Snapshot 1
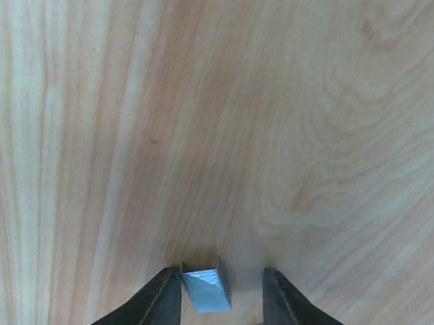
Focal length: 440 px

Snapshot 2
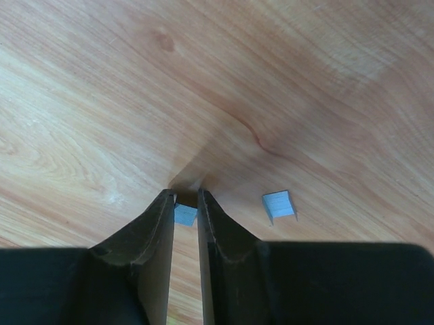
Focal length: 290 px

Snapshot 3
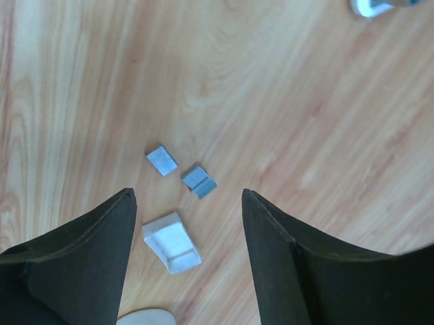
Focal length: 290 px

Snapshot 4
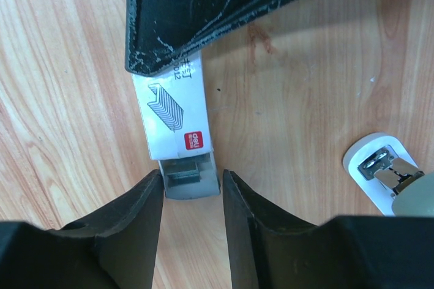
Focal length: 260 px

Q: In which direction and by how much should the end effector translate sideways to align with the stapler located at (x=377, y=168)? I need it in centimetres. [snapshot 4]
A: right by 10.6
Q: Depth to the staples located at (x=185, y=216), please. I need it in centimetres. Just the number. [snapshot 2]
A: 15.6
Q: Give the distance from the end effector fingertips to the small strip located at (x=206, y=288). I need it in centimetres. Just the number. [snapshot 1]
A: 0.4
